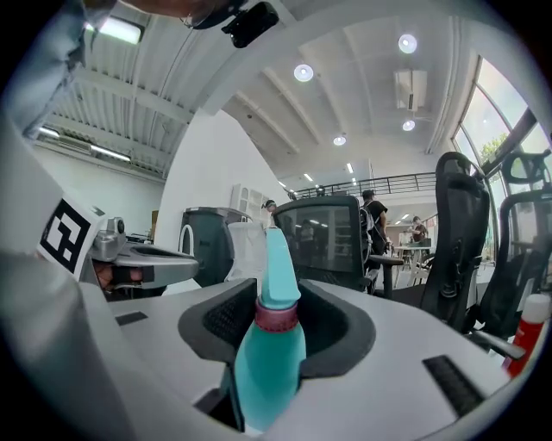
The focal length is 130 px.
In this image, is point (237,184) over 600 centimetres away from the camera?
no
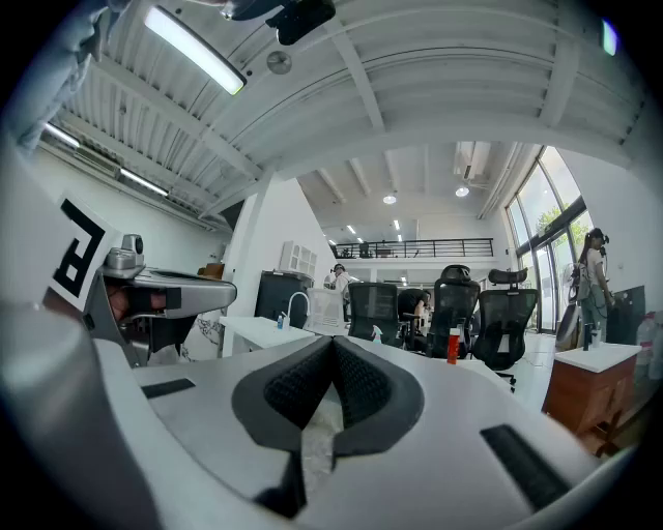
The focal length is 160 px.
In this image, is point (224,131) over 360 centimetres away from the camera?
no
